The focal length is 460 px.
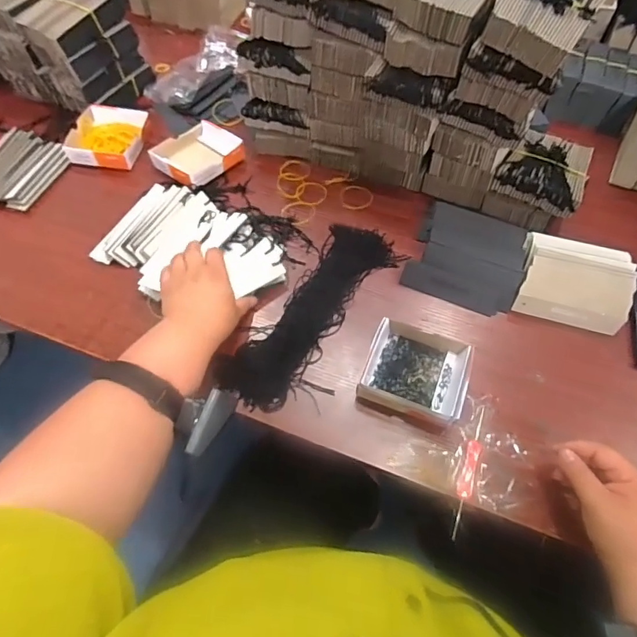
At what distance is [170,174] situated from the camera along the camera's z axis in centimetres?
71.4

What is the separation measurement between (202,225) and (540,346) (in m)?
0.489

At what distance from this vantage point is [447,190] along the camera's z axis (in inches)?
27.06

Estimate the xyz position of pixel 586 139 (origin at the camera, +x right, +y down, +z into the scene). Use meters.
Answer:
(0.471, -0.313, 0.810)

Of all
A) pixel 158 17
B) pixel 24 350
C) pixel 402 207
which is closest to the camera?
pixel 402 207

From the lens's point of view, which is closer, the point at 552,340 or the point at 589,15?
the point at 589,15

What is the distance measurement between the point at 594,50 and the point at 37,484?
1024mm

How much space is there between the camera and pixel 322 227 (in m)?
0.673

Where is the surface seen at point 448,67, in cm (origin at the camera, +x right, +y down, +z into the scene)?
(15.6, -29.8, 55.5)

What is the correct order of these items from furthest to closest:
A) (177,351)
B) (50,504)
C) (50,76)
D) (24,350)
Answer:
(24,350) > (50,76) > (177,351) > (50,504)

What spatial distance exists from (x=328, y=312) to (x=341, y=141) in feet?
0.963

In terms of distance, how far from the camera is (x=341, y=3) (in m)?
0.582

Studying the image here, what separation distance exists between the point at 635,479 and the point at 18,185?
2.792 ft

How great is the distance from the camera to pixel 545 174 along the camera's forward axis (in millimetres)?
629

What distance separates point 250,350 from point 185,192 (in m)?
0.275

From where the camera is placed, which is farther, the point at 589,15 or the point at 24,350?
the point at 24,350

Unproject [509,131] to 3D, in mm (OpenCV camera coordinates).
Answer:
(245, -237, 591)

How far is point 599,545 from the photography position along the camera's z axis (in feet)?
1.321

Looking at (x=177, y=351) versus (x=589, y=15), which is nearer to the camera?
(x=177, y=351)

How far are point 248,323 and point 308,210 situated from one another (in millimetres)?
212

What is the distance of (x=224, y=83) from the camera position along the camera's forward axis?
850 millimetres

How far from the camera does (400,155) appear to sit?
678 millimetres

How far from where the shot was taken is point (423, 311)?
611 mm
